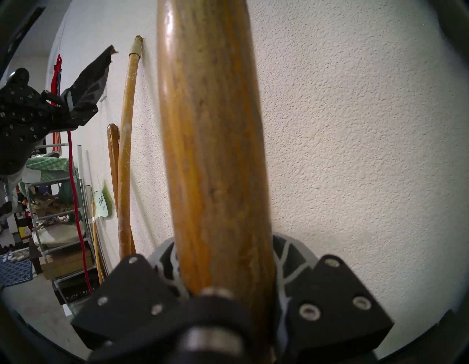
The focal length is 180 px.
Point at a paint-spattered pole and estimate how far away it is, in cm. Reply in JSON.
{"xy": [207, 78], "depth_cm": 6.0}
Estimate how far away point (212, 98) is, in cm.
6.0
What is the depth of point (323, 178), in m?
0.231
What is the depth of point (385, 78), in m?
0.170
